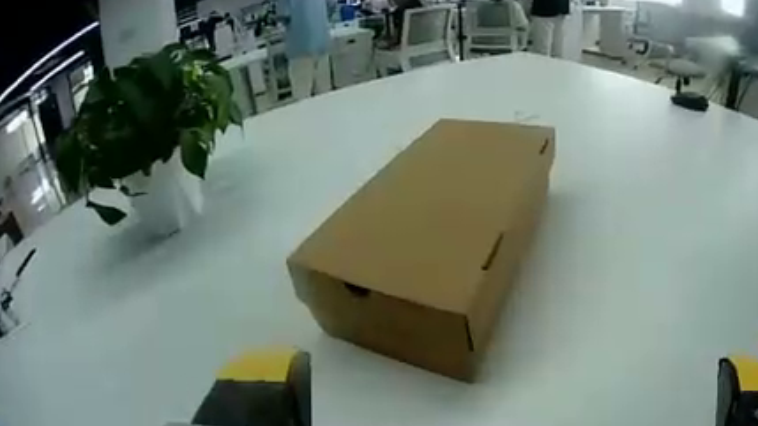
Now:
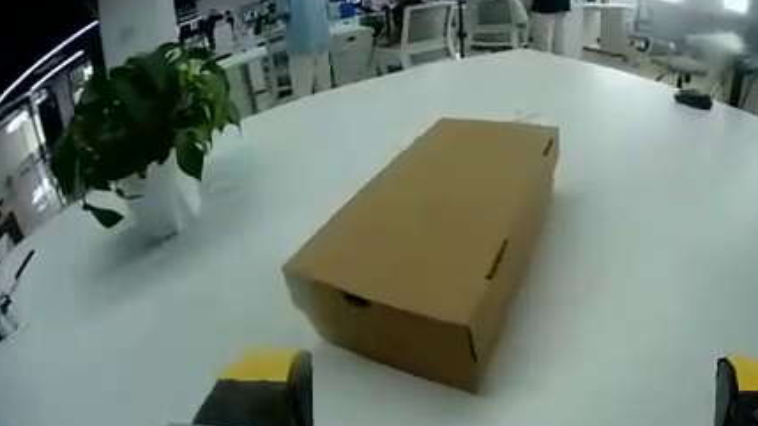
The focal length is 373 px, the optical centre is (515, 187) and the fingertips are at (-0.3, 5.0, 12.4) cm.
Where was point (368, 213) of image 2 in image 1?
[369, 208]
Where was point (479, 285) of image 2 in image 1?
[476, 275]
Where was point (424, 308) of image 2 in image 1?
[423, 297]
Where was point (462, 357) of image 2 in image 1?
[459, 349]
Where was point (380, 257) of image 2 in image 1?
[381, 249]
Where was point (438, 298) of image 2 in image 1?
[437, 288]
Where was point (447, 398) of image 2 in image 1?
[445, 388]
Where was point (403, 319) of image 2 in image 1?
[402, 307]
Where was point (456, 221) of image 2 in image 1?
[455, 216]
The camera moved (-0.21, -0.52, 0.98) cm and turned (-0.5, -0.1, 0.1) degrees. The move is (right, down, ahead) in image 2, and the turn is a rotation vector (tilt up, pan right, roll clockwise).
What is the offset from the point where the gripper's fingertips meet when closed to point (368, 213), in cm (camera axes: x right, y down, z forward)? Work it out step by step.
In image 1: (369, 208)
Lens distortion: small
With the camera's turn undone = (369, 208) rotated by (0.5, 0.1, -0.1) degrees = (370, 205)
Shift in y = 205 - 213 = -8 px, too small to triangulate
Estimated depth ≈ 29.6 cm
Right of the camera ≈ -12.4 cm
Down from the camera ≈ 2.1 cm
Offset = (right, down, depth) - fingertips = (-12.4, 2.1, 29.6) - (-0.3, 5.0, 12.4) = (-12.1, -2.9, 17.2) cm
If I closed now, would that point be between the fingertips? no
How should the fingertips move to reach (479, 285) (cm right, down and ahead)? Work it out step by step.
In image 1: (476, 275)
Lens distortion: too large to triangulate
Estimated depth ≈ 22.7 cm
Right of the camera ≈ -2.3 cm
Down from the camera ≈ 6.1 cm
Offset = (right, down, depth) - fingertips = (-2.3, 6.1, 22.7) - (-0.3, 5.0, 12.4) = (-2.0, 1.1, 10.3) cm
If I closed now, would that point be between the fingertips? no
